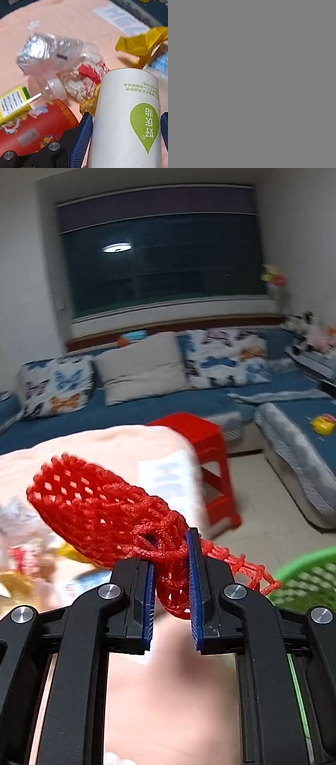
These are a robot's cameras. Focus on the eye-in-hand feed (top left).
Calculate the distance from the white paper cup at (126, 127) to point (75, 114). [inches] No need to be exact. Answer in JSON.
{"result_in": 6}
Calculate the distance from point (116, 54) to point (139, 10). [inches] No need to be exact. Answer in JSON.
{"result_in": 40}
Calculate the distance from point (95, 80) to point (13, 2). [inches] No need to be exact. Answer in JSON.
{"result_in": 69}
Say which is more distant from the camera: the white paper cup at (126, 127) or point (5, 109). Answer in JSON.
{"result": "point (5, 109)"}
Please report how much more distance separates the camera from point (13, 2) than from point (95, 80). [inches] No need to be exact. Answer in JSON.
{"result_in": 50}
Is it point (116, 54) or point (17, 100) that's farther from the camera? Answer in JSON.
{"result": "point (116, 54)"}
